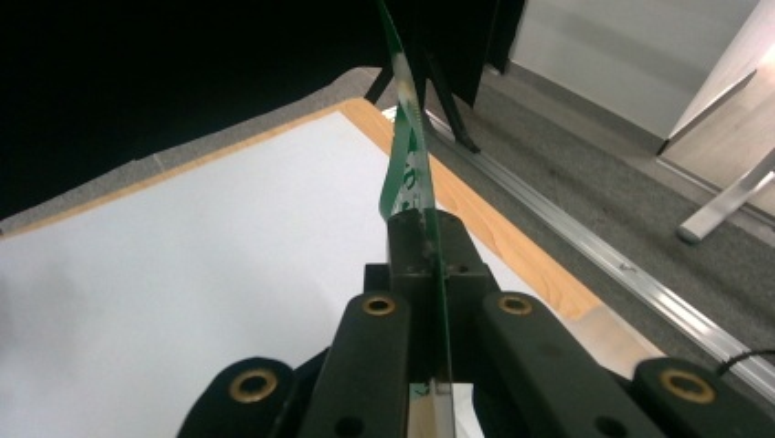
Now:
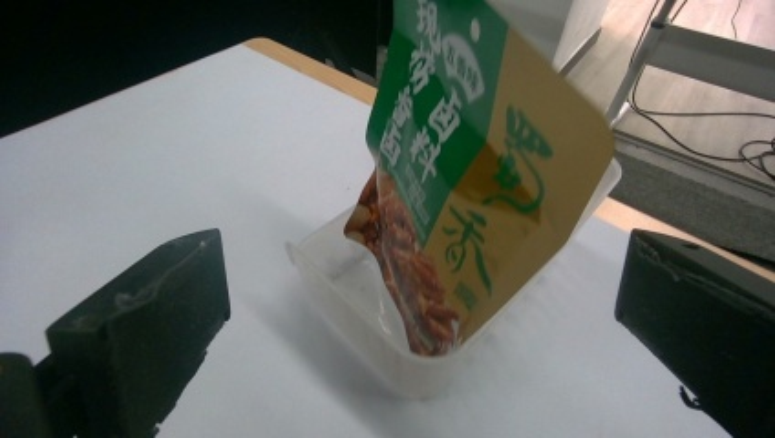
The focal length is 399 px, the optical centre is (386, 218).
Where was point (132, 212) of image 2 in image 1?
[201, 317]
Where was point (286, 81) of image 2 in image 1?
[373, 169]
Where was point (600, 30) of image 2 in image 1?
[755, 72]
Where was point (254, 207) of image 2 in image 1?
[314, 338]
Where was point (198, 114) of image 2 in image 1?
[281, 200]
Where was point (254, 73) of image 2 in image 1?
[344, 154]
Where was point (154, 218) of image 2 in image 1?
[219, 329]
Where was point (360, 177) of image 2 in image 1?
hidden
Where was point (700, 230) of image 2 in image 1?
out of view
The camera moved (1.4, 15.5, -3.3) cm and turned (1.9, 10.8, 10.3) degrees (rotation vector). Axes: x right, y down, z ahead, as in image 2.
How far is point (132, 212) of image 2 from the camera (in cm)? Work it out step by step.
Match in image 1: (201, 317)
Lens distortion: small
With the camera's turn undone = (201, 317) rotated by (-1.9, -10.8, -10.3) degrees = (123, 386)
Shift in y = 386 - 212 = 174 px
Pixels from centre = 386 - 218 = 168 px
Depth = (focal length · move down - pixels from centre · move ahead) / shift = (399 · 15.5 - 168 · (-3.3)) / 174 = (6184.5 - (-554.4)) / 174 = 6738.9 / 174 = 38.7 cm
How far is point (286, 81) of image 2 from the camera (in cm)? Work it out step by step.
Match in image 1: (373, 169)
Lens distortion: small
With the camera's turn undone = (373, 169) rotated by (-1.9, -10.8, -10.3) degrees = (289, 191)
Shift in y = 191 - 81 = 110 px
Pixels from centre = 191 - 218 = -27 px
Depth = (focal length · move down - pixels from centre · move ahead) / shift = (399 · 15.5 - (-27) · (-3.3)) / 110 = (6184.5 - 89.1) / 110 = 6095.4 / 110 = 55.4 cm
